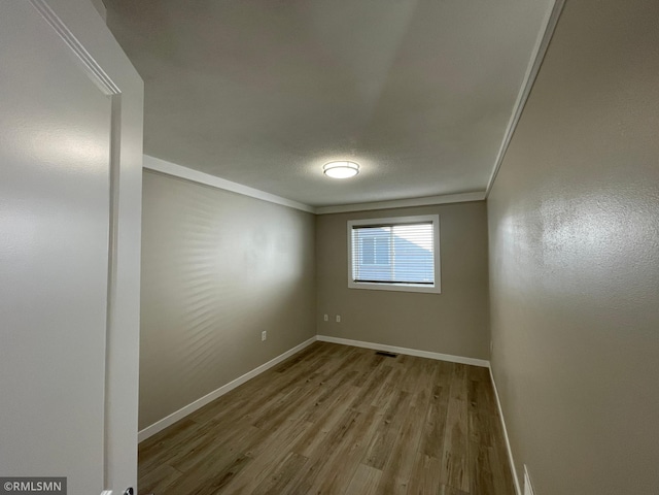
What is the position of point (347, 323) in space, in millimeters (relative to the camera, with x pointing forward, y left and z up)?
(4469, -301, -1265)

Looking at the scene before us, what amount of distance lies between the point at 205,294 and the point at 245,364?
1.07 metres

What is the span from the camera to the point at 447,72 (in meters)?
1.24

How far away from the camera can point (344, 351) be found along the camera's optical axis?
417 centimetres

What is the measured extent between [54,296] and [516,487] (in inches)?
98.3

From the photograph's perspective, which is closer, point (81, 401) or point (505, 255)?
point (81, 401)

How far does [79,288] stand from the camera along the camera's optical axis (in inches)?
22.8

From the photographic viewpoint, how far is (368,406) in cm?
265

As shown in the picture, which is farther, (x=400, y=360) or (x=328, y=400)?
(x=400, y=360)

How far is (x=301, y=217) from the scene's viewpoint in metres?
4.41

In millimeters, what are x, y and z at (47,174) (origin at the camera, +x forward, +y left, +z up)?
(499, 525, 135)

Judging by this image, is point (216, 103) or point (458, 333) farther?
point (458, 333)

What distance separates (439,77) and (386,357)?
357 cm

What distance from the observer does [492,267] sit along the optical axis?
3.02 m

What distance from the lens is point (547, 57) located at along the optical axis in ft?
3.34

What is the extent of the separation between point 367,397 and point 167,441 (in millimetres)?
1832

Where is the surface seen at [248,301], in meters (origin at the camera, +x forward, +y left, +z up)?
(3.32, 1.00, -0.67)

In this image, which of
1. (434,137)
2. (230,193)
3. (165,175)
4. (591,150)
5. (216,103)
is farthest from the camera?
(230,193)

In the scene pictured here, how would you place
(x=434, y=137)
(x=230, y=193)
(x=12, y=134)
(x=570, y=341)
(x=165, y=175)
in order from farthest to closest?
(x=230, y=193), (x=165, y=175), (x=434, y=137), (x=570, y=341), (x=12, y=134)

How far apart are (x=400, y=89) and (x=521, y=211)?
0.98 m

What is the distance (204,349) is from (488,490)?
2.56 meters

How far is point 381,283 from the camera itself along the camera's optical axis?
4.27 metres

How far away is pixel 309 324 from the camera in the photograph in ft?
14.9
